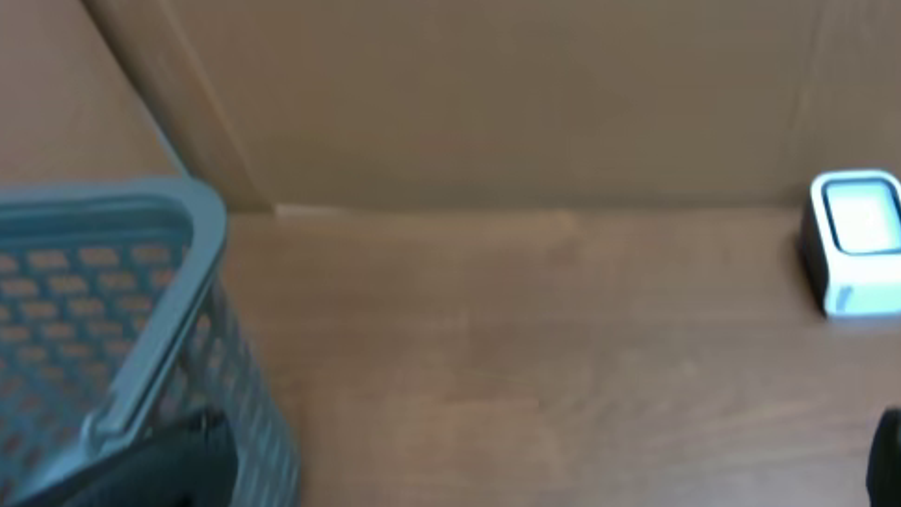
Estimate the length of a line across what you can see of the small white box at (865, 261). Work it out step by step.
Actual span ≈ 14.4 cm
Opposite edges: (843, 171), (879, 315)
Span in pixels = sqrt((879 - 843)^2 + (315 - 171)^2) = 148 px
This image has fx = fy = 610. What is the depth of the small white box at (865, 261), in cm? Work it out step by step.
Depth = focal length * actual span / span in pixels = 610 * 14.4 / 148 = 59.4 cm
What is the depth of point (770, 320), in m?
0.596
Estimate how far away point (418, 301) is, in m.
0.649
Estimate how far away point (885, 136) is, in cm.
63.9
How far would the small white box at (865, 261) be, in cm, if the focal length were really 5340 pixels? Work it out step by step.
Depth = focal length * actual span / span in pixels = 5340 * 14.4 / 148 = 519.6 cm
